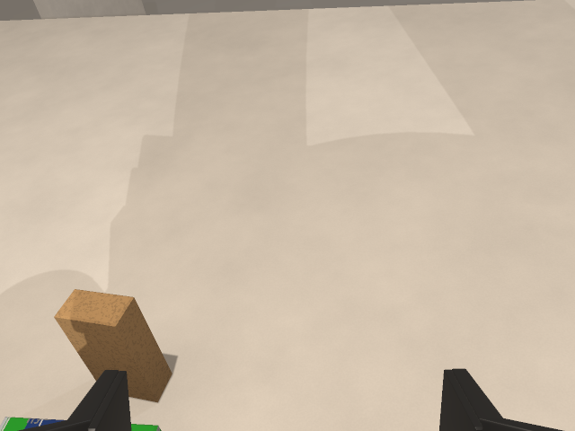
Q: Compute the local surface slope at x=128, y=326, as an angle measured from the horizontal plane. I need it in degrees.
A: 90°
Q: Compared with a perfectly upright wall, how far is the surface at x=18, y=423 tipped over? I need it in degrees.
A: 88°
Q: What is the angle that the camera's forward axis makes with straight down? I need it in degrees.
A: 51°
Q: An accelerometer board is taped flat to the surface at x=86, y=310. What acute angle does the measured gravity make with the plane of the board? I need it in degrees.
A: 90°
